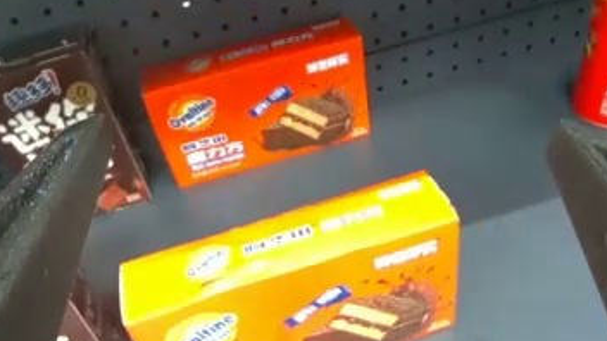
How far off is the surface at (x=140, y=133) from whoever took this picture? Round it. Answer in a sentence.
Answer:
It's 49 cm away.
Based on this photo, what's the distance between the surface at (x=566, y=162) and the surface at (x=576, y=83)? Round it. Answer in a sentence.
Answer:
It's about 40 cm.
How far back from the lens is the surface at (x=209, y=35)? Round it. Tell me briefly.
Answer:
Close to 45 cm.
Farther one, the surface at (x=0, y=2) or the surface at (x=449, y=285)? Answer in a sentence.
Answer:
I think the surface at (x=0, y=2).
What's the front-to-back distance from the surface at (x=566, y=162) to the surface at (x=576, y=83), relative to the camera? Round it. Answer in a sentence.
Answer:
The surface at (x=576, y=83) is 36 cm farther back.
